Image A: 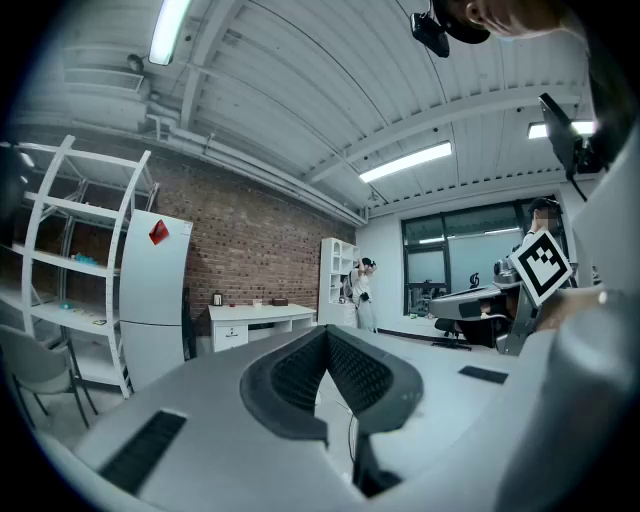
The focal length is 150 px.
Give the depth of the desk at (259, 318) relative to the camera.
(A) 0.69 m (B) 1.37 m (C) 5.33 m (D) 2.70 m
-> (B)
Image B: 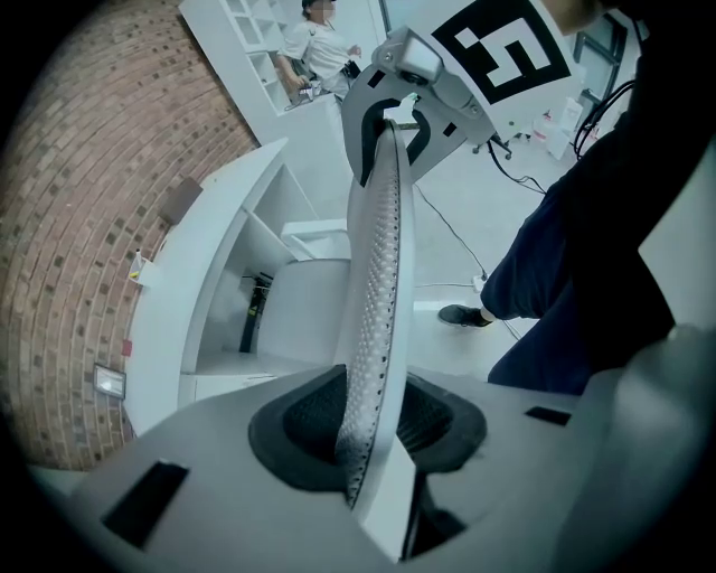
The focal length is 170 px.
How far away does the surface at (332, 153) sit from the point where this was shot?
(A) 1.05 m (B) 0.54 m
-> (A)
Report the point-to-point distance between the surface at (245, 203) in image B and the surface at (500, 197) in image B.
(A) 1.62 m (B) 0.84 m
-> (A)
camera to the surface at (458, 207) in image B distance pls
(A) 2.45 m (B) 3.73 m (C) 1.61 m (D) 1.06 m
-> (D)
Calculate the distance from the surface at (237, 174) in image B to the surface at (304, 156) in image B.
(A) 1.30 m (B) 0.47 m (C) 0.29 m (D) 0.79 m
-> (D)
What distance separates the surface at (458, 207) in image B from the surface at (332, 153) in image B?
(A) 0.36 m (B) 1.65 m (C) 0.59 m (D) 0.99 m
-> (D)
